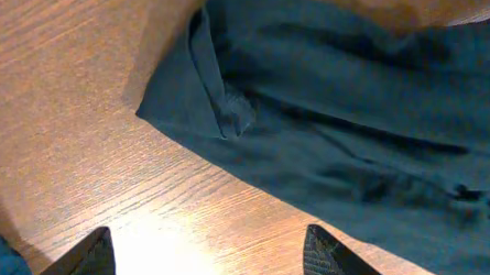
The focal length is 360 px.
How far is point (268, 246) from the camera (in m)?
0.317
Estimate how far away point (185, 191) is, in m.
0.307
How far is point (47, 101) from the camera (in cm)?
29.3
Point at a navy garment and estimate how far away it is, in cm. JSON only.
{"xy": [378, 124], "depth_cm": 26.2}
